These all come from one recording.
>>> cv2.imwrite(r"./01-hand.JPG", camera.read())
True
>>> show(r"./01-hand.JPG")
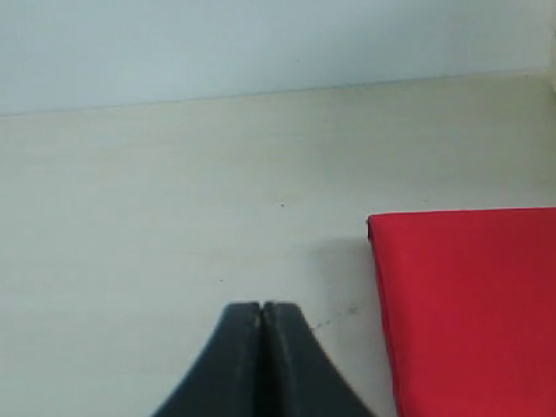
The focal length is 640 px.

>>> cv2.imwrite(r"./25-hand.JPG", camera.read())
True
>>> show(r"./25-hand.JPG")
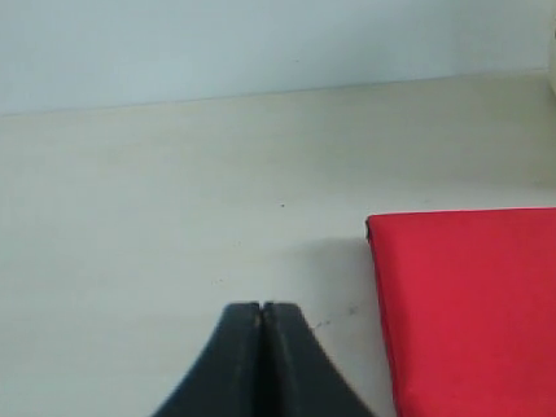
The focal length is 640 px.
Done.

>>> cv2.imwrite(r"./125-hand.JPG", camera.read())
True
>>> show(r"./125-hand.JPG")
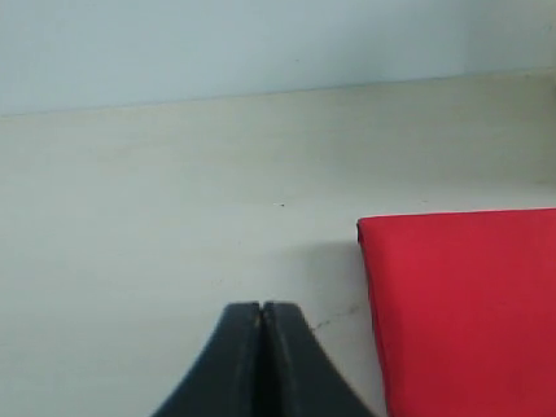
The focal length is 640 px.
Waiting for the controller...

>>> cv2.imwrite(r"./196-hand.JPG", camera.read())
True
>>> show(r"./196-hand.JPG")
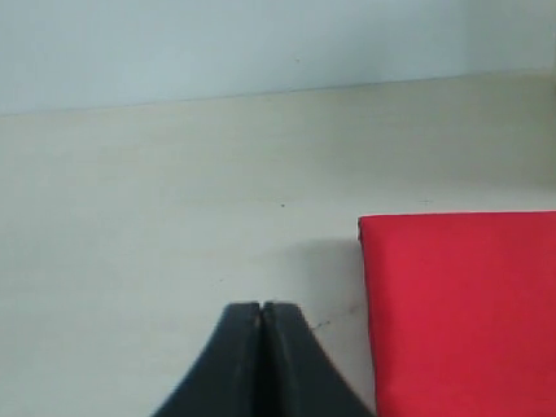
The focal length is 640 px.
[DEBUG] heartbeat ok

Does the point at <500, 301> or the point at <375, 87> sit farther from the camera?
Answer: I think the point at <375, 87>.
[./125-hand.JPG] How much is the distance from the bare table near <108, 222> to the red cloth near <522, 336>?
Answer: Roughly 31.7 cm in a straight line.
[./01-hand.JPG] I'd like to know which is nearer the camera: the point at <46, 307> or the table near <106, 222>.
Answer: Going with the point at <46, 307>.
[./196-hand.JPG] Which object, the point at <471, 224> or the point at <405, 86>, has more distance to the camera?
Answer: The point at <405, 86> is the more distant one.
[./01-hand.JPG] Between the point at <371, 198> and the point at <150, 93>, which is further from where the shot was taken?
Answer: The point at <150, 93> lies farther out.
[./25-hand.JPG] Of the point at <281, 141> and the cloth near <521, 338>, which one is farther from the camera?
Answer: It would be the point at <281, 141>.
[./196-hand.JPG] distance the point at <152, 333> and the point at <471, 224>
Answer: 21.7 cm or so.
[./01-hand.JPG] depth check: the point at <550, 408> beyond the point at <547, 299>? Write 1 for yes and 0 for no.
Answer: 0
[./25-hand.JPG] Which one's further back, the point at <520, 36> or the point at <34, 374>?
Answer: The point at <520, 36> is deeper.
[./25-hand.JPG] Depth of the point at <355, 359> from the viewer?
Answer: The camera is 37.4 cm from the point at <355, 359>.
